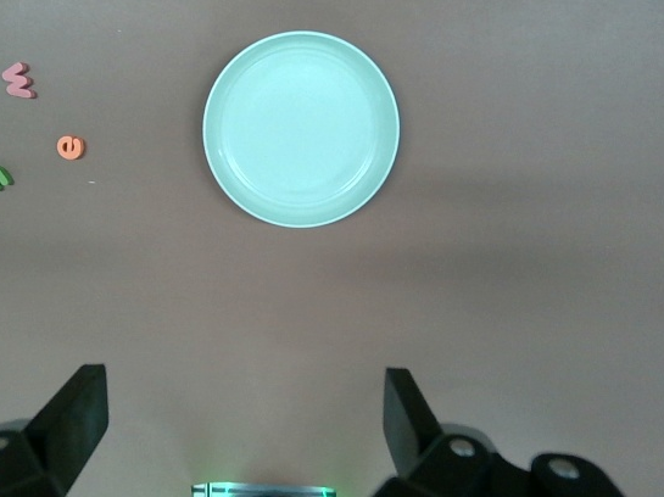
**Planning a pinch grasp: is the blue plate narrower than the 9 centimetres finger gap? Yes or no?**
No

